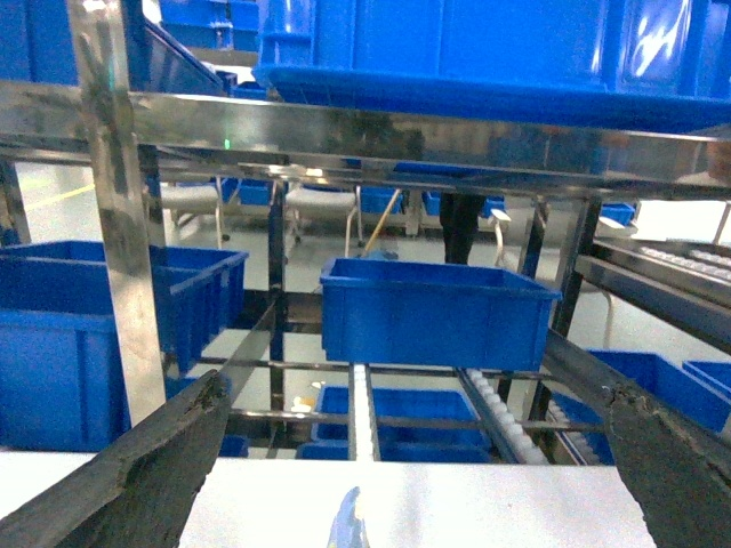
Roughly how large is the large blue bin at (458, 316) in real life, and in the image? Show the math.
Physical size ≈ 44.1 cm
Edges: (323, 309), (547, 321)
Size in the image = √((547 - 323)² + (321 - 309)²) = 224 px
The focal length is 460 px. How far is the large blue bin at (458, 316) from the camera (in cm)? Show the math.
Distance from the camera = focal length · physical size / size in the image = 460 · 44.1 / 224 = 90.6 cm
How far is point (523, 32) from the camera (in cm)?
34.1
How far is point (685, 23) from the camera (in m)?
0.348
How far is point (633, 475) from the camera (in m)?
0.090
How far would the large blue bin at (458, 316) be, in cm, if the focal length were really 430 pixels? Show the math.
Distance from the camera = focal length · physical size / size in the image = 430 · 44.1 / 224 = 84.7 cm
